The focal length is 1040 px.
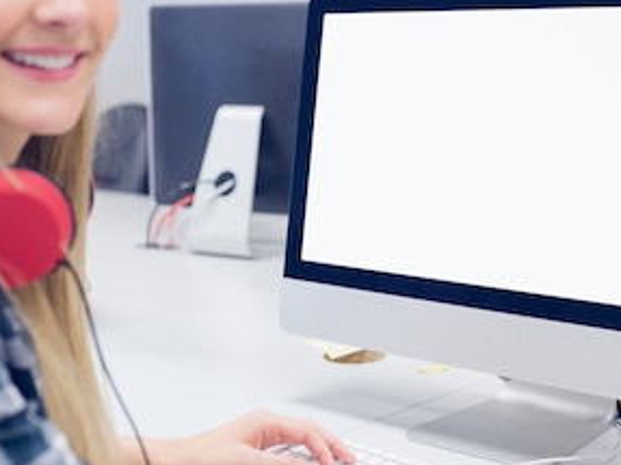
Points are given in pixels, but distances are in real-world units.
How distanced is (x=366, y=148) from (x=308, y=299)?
0.59 ft

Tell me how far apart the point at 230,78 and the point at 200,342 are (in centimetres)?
64

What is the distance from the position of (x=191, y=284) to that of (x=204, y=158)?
0.29 meters

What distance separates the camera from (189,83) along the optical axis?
6.28 feet

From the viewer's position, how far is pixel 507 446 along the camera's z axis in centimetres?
103

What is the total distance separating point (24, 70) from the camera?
29.1 inches

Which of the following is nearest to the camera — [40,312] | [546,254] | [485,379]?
[40,312]

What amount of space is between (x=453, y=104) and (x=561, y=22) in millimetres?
136

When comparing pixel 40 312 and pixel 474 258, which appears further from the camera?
pixel 474 258

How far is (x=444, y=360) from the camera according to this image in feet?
3.44

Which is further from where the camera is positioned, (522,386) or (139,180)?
(139,180)

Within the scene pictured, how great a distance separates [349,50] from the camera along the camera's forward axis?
44.9 inches

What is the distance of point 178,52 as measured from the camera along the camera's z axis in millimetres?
1909

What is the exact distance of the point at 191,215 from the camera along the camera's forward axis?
1952 millimetres

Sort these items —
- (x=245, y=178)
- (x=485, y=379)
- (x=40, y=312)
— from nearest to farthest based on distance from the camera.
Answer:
(x=40, y=312) < (x=485, y=379) < (x=245, y=178)

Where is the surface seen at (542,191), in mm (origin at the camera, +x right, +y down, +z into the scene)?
(222, -40, 1004)

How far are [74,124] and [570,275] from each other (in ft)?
1.55

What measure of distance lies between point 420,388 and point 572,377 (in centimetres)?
28

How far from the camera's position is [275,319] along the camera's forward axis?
1518 millimetres

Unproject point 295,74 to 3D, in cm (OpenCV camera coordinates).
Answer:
(-3, -28, 182)

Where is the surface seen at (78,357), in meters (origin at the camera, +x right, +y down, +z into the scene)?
(-0.19, 0.10, 0.84)

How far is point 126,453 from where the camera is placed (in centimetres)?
95

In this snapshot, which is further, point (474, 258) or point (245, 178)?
point (245, 178)
